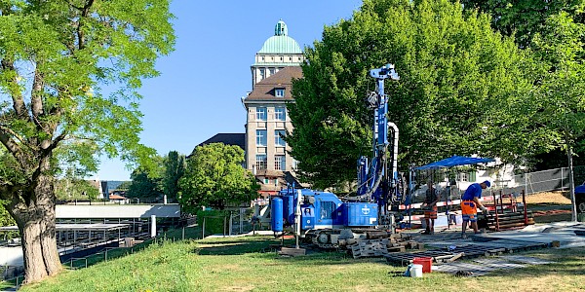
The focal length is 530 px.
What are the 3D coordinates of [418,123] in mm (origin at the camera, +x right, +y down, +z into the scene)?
(6195, -1124, 26047)

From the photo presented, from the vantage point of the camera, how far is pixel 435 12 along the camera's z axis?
1192 inches

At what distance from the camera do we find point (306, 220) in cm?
1762

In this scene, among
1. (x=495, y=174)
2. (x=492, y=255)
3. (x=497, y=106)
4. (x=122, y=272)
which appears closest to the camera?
(x=492, y=255)

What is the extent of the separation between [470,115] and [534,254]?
14752mm

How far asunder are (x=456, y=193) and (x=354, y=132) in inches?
445

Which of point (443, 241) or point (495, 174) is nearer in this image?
point (443, 241)

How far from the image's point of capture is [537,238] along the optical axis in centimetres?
1608

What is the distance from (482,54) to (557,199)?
42.7 ft

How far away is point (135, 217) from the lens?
55.8 meters

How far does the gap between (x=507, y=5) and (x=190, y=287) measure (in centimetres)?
3026

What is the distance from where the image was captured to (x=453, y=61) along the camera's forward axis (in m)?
26.8

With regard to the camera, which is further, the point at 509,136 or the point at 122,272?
the point at 509,136

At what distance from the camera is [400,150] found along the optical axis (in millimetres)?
27406

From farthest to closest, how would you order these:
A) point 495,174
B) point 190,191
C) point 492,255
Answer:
point 190,191
point 495,174
point 492,255

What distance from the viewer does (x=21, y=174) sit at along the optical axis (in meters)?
17.9

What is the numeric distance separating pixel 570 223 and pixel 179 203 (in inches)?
1502

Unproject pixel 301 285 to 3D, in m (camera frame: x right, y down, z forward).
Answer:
(0.19, 2.92, 11.07)

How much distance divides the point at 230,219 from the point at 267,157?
41.9 meters

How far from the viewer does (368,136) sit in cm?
2578

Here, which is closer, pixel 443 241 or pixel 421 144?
pixel 443 241

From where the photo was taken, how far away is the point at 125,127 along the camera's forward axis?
1778 cm

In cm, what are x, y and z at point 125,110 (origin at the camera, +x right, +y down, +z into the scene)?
(-567, -121, 1800)
